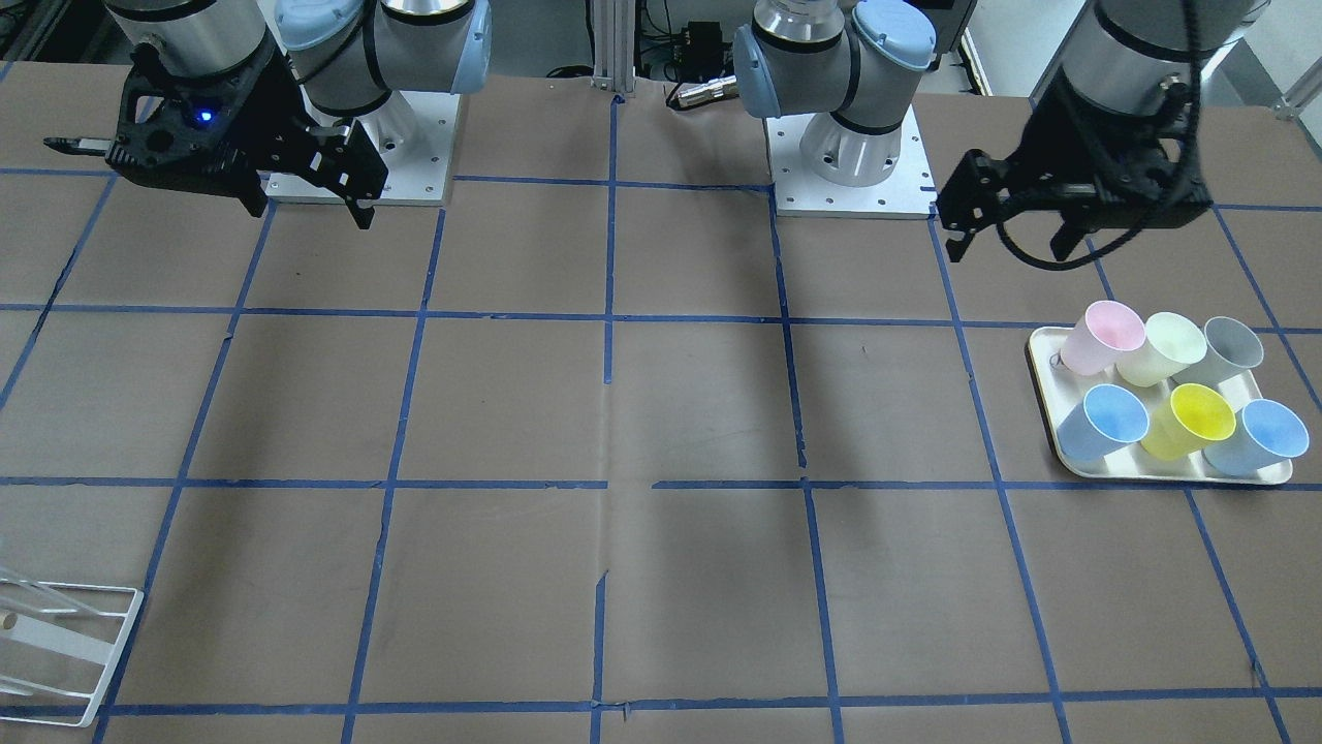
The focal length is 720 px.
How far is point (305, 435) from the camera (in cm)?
86.6
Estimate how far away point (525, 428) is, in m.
0.881
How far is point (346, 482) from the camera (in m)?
0.838
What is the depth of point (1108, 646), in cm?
78.7
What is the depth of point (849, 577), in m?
0.811
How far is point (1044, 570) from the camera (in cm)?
82.7
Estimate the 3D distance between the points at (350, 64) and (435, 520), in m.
0.589
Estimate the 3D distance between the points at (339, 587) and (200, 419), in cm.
28.6
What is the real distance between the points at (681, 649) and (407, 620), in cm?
29.4
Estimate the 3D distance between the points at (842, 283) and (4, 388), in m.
1.074
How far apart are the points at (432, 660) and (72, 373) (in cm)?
59.6
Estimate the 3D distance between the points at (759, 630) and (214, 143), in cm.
65.5
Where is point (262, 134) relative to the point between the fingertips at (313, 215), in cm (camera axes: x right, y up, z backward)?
2.6, 2.6, 12.4
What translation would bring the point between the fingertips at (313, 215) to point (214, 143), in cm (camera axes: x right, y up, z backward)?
2.8, 0.3, 17.9
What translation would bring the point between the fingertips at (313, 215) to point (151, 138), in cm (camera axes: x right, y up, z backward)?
-0.7, 0.4, 18.2
